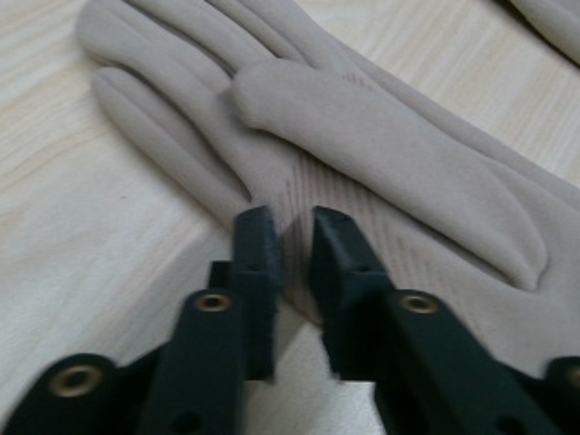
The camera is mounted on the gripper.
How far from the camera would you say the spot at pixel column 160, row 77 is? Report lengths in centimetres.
11.4 centimeters

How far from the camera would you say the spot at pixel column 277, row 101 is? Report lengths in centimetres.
10.6 centimeters

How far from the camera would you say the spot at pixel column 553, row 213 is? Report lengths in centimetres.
12.5 centimeters

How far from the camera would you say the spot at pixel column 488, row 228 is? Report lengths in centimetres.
11.2 centimeters

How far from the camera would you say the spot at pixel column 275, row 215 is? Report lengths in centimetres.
10.4 centimeters

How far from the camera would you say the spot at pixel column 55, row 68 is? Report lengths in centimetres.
12.6 centimeters

